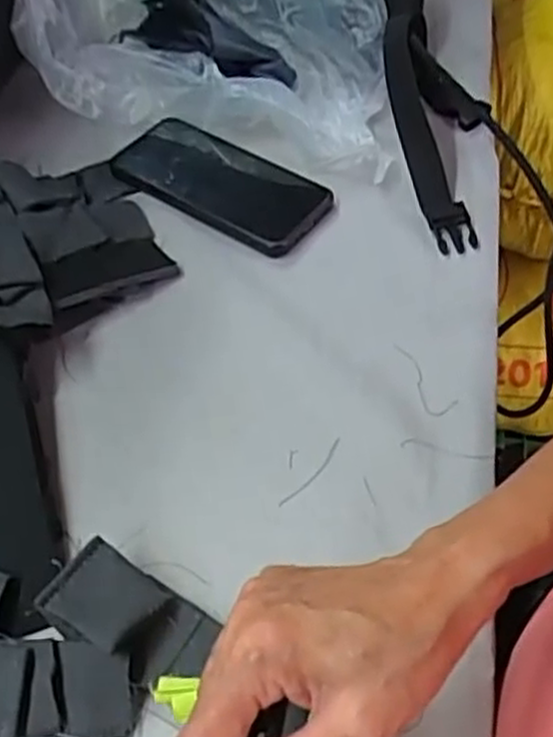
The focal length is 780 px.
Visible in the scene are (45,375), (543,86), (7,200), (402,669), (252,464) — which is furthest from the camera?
(543,86)

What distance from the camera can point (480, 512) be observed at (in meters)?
0.32

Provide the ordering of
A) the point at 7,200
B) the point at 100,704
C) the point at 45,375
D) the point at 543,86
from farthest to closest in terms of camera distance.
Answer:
the point at 543,86
the point at 7,200
the point at 45,375
the point at 100,704

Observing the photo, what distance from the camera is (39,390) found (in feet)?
1.62

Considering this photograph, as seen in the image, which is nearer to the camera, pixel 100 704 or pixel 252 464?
pixel 100 704

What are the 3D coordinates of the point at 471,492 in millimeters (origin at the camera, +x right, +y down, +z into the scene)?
(116, 75, 452)

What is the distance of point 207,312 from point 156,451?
0.385 feet

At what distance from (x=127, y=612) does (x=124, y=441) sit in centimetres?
11.6

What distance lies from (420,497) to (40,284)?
27.5 cm

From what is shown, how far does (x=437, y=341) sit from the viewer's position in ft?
1.68

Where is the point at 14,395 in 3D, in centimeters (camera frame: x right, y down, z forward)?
(-15.6, 1.8, 47.6)

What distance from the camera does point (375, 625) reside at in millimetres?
263

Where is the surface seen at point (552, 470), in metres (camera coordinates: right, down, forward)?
(0.120, 0.045, 0.328)

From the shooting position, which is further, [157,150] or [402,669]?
[157,150]

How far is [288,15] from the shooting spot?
0.63 metres

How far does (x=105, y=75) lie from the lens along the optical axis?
640 mm

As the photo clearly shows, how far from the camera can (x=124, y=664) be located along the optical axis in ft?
1.23

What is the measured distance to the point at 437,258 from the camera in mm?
560

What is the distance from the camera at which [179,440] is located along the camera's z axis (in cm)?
47.0

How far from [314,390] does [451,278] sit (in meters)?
0.14

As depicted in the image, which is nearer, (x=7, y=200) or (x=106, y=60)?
(x=7, y=200)

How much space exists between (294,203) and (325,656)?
1.320 feet

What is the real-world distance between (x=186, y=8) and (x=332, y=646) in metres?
0.54
